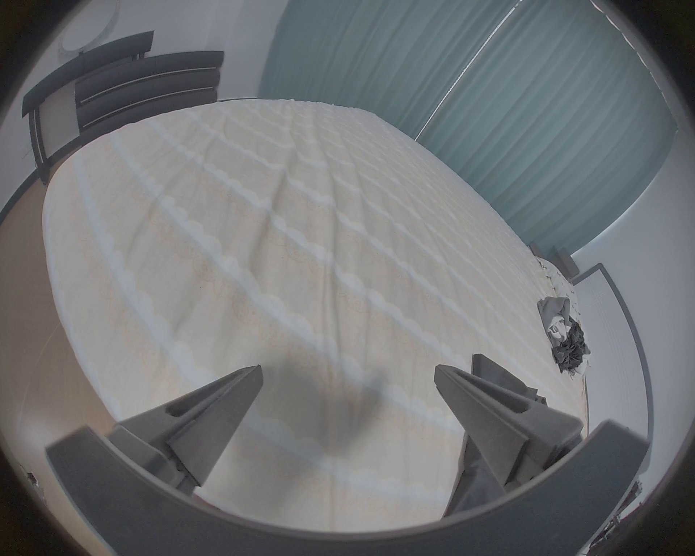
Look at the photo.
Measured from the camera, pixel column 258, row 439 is 9.4cm away.
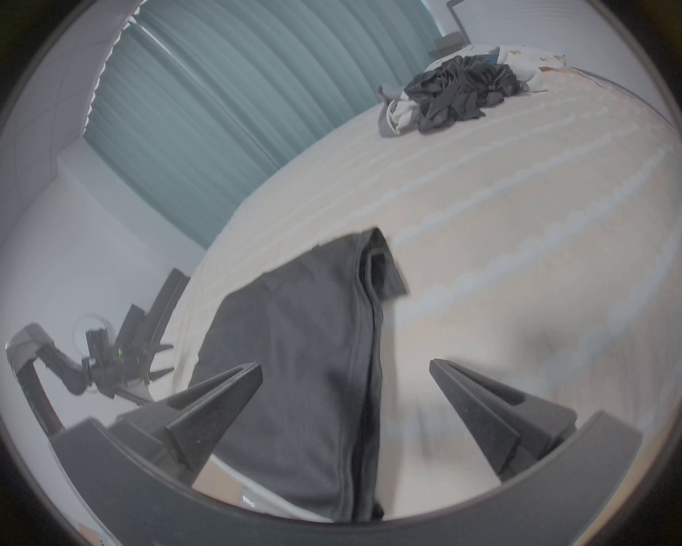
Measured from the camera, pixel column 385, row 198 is 23.1cm away.
